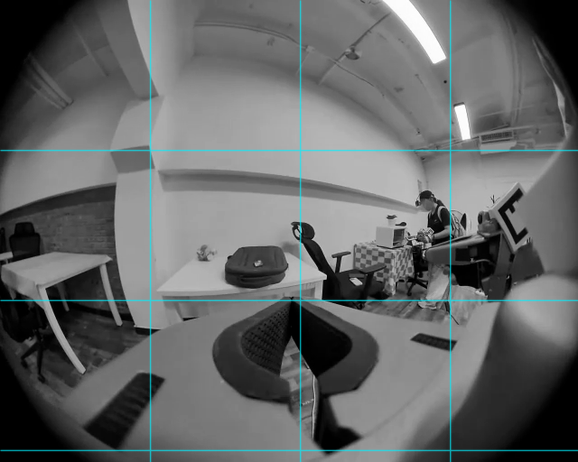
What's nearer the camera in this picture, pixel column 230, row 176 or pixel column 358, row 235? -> Pixel column 230, row 176.
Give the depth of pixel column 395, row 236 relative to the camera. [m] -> 1.43 meters.
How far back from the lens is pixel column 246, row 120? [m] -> 1.04 meters.
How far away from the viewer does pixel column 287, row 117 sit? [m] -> 1.21 meters.
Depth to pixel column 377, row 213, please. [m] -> 2.08 meters.
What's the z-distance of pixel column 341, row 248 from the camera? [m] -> 1.77 meters.
